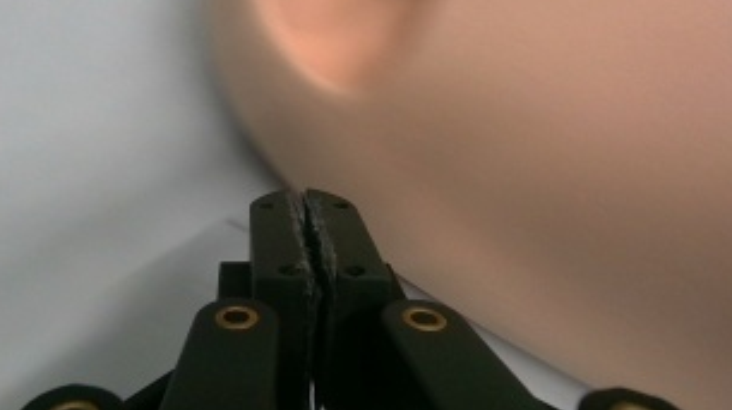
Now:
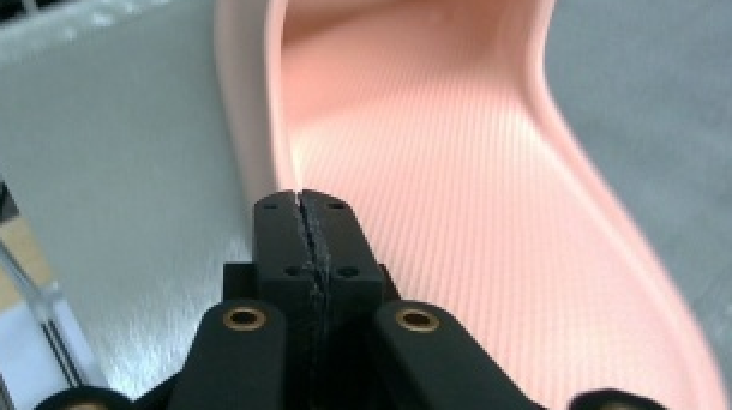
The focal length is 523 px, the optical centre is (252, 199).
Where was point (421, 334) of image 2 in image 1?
on the gripper
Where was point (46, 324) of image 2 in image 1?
out of view
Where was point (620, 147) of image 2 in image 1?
out of view
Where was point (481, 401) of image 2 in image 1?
on the gripper
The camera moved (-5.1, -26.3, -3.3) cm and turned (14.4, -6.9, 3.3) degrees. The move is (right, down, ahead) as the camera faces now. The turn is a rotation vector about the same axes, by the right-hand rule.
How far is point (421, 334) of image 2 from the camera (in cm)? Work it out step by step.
In image 1: it moves with the camera, so can't triangulate
Depth ≈ 6.9 cm
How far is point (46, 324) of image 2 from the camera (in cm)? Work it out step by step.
In image 1: out of view, so can't triangulate
Depth ≈ 34.9 cm
